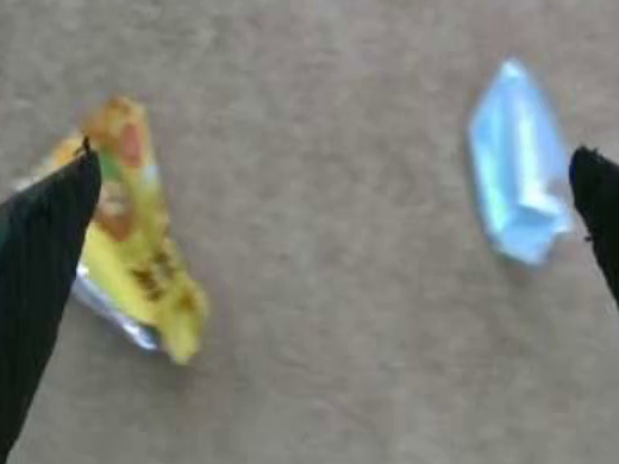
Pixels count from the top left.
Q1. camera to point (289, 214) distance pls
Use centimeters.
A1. 36.0 centimeters

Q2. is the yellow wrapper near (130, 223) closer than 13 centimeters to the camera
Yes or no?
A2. no

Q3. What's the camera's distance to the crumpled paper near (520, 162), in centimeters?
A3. 40.0 centimeters

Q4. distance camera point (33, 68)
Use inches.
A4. 12.4 inches

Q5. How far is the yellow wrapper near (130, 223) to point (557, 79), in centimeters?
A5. 40.8 centimeters

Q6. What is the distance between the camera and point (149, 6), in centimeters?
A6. 36.1 centimeters

